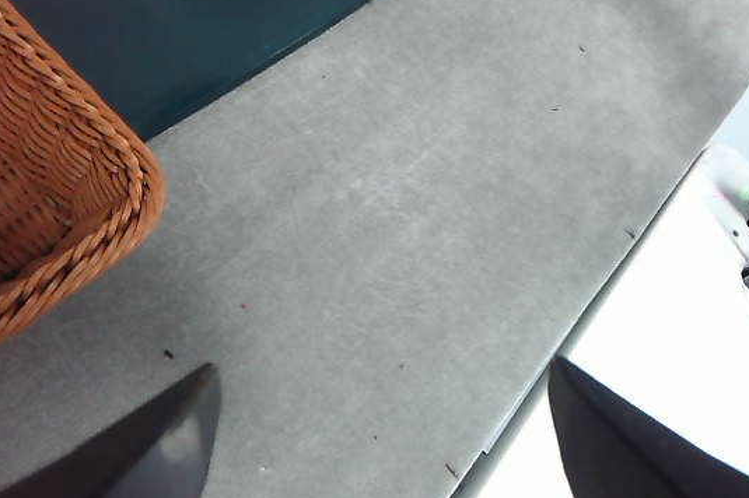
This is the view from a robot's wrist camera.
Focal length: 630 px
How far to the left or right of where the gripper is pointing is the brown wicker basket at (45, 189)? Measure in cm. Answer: That's 16.5 centimetres left.
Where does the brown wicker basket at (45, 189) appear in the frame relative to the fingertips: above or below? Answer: In the frame, the brown wicker basket at (45, 189) is above the fingertips.
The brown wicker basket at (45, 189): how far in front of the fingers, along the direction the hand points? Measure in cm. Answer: 18.9 centimetres.
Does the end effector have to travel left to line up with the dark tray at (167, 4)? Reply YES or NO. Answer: YES.
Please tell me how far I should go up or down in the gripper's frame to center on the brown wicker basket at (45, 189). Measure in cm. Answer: Shift 2.0 centimetres down.
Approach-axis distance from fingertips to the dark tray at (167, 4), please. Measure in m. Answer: 0.301 metres or so.
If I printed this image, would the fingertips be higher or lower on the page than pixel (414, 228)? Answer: In the image, the fingertips appear lower than pixel (414, 228).
